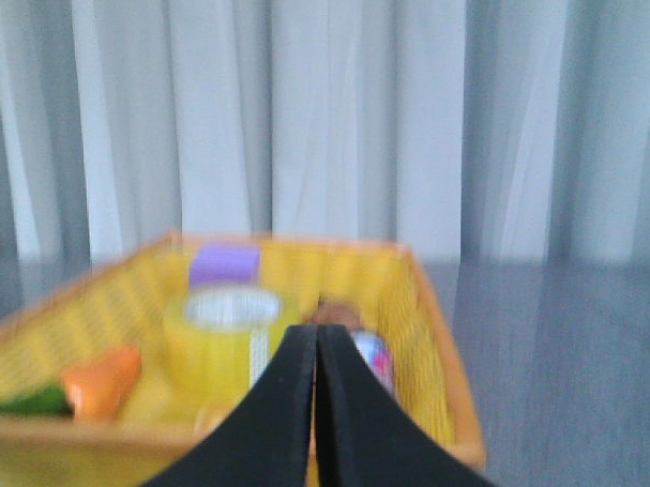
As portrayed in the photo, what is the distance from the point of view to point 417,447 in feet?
0.23

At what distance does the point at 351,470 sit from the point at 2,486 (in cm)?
27.6

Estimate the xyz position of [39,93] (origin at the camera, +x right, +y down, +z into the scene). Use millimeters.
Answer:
(-392, -206, 720)

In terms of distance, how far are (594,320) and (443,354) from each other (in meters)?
0.32

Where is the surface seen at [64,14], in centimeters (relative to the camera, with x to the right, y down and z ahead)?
(-35.1, -30.9, 70.7)

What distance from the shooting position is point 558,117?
716 mm

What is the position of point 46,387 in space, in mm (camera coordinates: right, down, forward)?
(-154, 80, 292)

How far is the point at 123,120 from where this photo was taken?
2.459ft

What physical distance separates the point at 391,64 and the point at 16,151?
0.53 m

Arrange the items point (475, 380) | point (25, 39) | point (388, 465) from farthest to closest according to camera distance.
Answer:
point (25, 39)
point (475, 380)
point (388, 465)

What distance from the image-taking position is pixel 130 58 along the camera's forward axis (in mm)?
722

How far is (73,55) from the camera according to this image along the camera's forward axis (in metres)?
0.71

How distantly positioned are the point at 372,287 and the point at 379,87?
11.68 inches

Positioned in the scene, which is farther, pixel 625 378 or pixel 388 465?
pixel 625 378

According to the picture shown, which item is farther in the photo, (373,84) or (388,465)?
(373,84)

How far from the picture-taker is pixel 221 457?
66 mm

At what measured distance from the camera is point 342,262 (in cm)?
59.9

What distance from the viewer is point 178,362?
39.5 cm

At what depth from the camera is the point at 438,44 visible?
68.6 cm

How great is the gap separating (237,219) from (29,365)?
0.44 m

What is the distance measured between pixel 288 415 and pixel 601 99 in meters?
0.79

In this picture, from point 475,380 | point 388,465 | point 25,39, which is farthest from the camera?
point 25,39

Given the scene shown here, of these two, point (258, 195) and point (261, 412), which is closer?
point (261, 412)
